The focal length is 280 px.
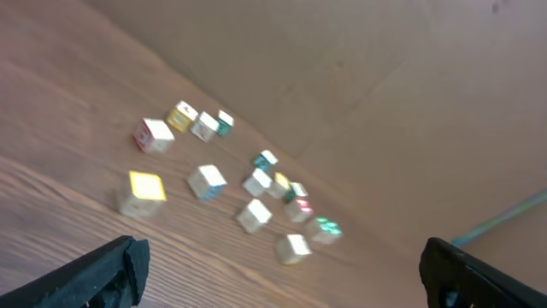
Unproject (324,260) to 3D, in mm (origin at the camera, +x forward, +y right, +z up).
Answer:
(471, 85, -180)

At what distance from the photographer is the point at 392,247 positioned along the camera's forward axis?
2.579ft

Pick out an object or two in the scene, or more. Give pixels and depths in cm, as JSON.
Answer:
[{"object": "yellow cube", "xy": [145, 186], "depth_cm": 26.4}]

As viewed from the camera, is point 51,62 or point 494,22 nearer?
point 51,62

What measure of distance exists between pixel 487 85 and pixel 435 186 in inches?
11.89

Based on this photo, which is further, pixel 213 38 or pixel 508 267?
pixel 508 267

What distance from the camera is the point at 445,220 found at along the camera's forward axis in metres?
0.889

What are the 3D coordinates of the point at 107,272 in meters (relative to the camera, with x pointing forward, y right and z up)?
(0.076, -0.046, -0.033)

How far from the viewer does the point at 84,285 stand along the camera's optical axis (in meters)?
0.068

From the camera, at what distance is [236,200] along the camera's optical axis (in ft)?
1.336

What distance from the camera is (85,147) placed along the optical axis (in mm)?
283

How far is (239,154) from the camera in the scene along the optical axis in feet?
1.680

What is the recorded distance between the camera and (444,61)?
1.971 ft

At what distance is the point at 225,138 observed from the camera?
51.2cm

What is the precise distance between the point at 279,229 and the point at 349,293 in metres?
0.162

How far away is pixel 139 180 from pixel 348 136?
53.0cm

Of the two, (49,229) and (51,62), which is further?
(51,62)

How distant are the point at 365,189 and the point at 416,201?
18.0 centimetres
